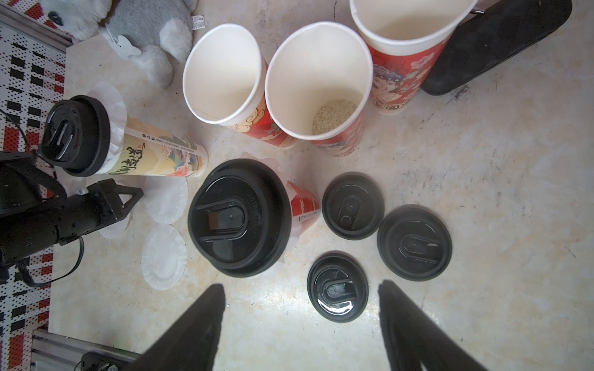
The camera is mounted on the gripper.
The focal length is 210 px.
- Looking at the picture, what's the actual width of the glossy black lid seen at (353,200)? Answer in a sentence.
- The glossy black lid seen at (353,200) is roughly 3.4 in across.
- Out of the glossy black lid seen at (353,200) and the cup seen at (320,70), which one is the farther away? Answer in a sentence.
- Of the glossy black lid seen at (353,200) and the cup seen at (320,70), the camera is farther from the glossy black lid.
